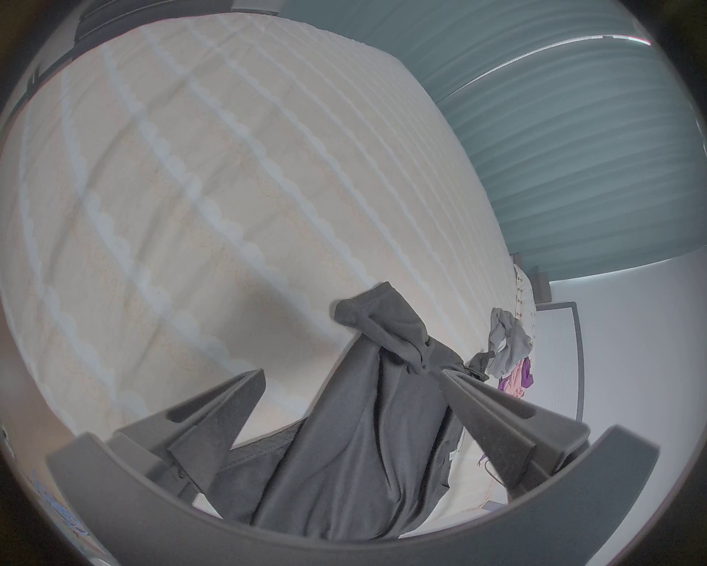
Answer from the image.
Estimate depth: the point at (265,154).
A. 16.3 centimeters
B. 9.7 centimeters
A
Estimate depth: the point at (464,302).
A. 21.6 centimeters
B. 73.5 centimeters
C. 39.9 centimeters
C
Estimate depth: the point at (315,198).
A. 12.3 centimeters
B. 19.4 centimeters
B
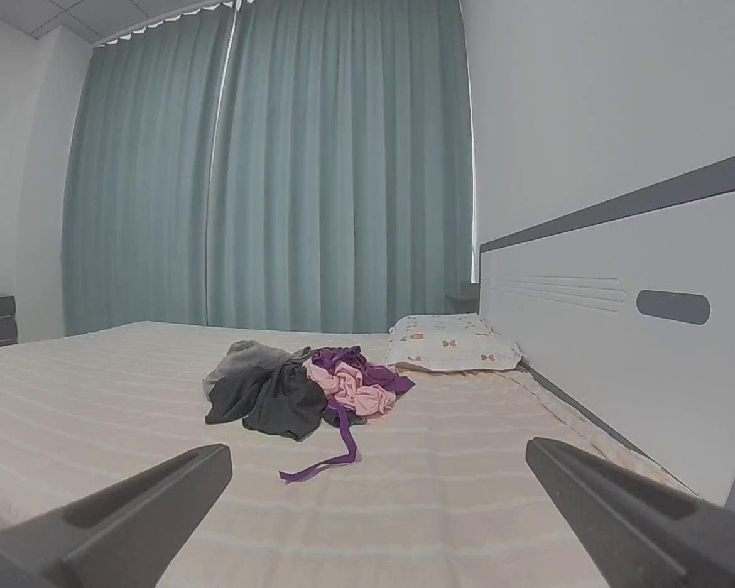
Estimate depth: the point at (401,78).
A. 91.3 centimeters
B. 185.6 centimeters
B
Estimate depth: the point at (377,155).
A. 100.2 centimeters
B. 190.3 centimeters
B
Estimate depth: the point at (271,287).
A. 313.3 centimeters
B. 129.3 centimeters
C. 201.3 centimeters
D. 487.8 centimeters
C
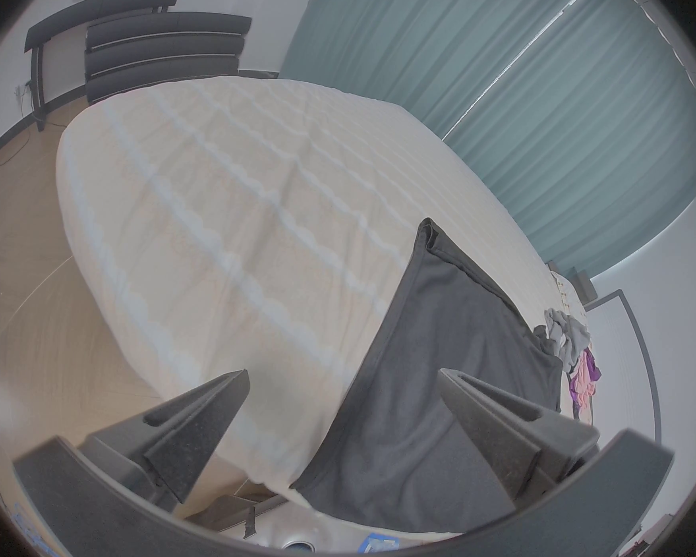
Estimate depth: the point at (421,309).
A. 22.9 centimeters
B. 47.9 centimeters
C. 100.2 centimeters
A
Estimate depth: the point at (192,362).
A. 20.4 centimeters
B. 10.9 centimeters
B
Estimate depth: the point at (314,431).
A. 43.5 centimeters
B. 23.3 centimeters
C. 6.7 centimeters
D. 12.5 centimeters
D
